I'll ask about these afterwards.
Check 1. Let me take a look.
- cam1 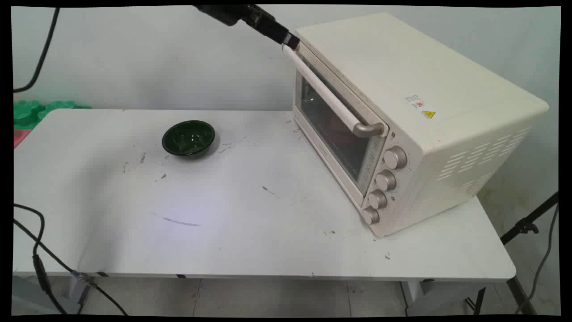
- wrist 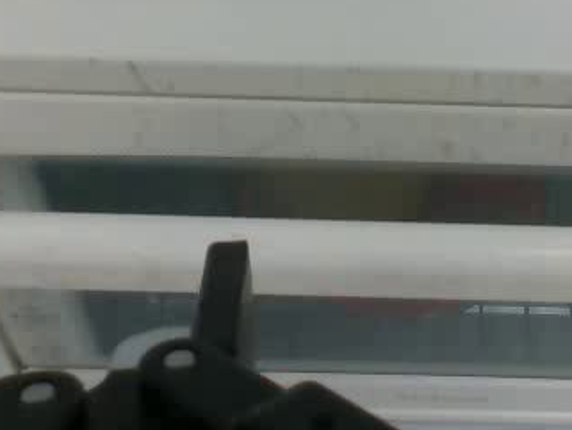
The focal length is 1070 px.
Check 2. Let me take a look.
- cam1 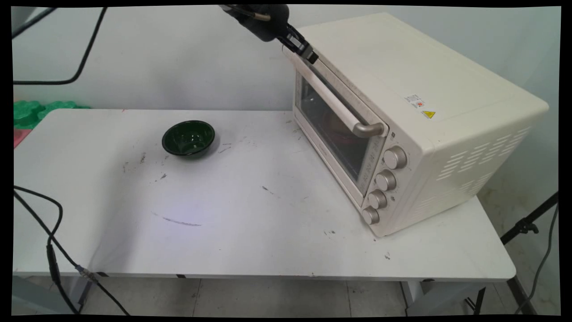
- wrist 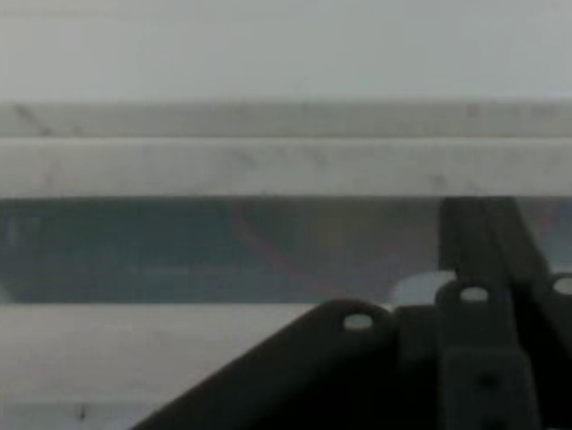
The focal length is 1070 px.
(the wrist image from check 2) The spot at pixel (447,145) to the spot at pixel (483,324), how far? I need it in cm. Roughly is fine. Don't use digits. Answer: Ten centimetres.
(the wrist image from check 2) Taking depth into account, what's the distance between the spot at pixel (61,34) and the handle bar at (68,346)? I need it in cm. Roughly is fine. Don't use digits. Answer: Seven centimetres.
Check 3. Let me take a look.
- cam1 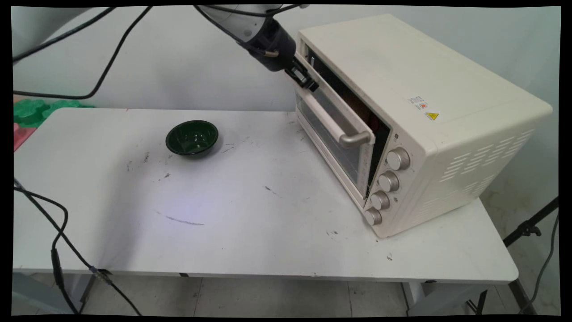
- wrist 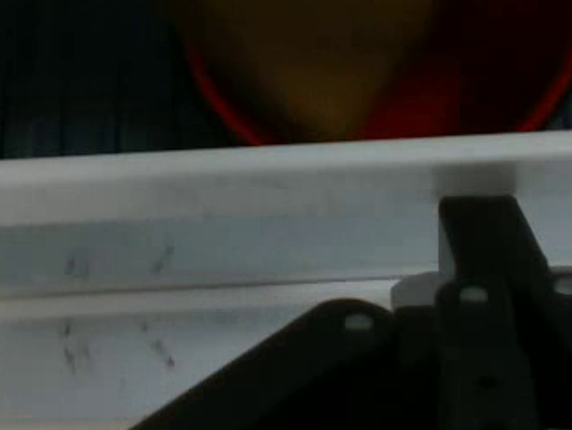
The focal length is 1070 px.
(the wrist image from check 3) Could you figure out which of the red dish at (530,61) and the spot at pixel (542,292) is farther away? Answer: The red dish at (530,61).
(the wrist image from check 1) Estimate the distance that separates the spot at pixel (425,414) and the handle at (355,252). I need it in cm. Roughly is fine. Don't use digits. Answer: Fourteen centimetres.
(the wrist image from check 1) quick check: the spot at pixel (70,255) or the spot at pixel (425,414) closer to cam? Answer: The spot at pixel (70,255).
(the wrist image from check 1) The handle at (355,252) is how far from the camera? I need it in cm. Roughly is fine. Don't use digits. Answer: Twenty-nine centimetres.
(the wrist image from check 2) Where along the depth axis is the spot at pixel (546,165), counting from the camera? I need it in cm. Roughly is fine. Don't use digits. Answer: Twenty-four centimetres.
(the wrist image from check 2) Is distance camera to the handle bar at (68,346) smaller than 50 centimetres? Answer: Yes.
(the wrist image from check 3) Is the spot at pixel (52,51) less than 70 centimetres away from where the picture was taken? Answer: Yes.
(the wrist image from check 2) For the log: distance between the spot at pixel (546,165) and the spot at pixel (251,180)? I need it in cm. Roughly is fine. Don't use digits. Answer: Seven centimetres.
